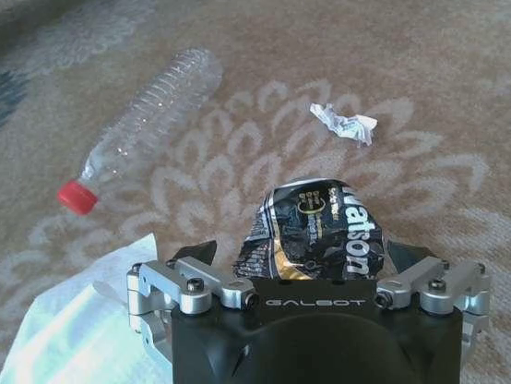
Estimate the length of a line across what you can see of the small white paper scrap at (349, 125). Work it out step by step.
True size ~ 6.1 cm
Opposite edges: (311, 112), (372, 133)
Apparent size = sqrt((372 - 311)**2 + (133 - 112)**2) = 65 px
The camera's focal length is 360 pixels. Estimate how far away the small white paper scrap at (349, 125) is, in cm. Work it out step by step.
Depth = focal length * true size / apparent size = 360 * 6.1 / 65 = 33.8 cm
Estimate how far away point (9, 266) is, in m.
0.345
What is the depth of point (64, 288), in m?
0.275
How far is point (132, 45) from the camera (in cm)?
62.4
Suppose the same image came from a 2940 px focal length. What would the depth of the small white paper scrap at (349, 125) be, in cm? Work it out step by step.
Depth = focal length * true size / apparent size = 2940 * 6.1 / 65 = 275.9 cm
